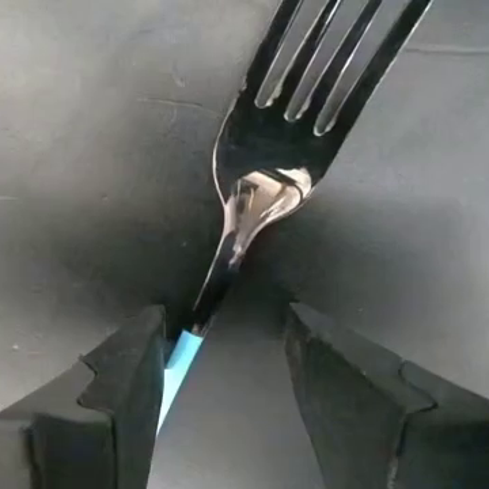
the fork sideways distance from gripper = right 1.0 centimetres
TCP vertical move in camera frame for the fork = up
